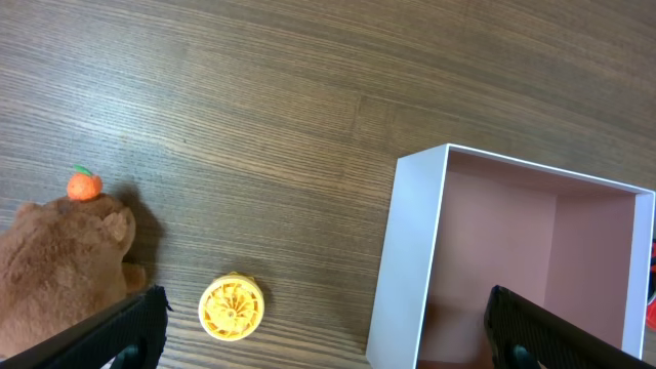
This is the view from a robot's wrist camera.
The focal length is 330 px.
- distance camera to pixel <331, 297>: 31 centimeters
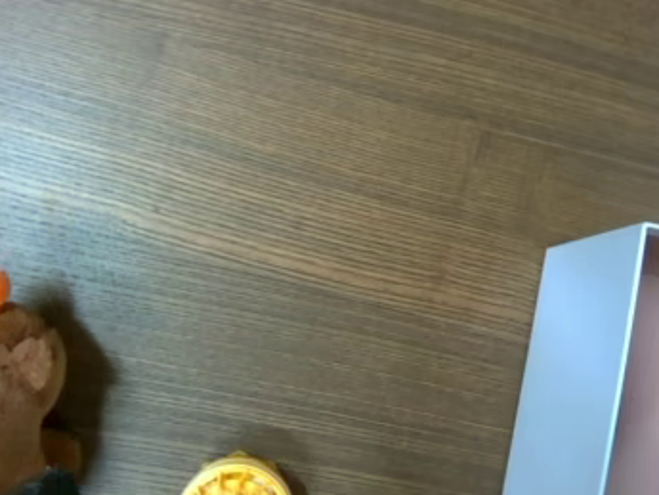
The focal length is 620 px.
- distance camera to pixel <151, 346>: 30 centimeters
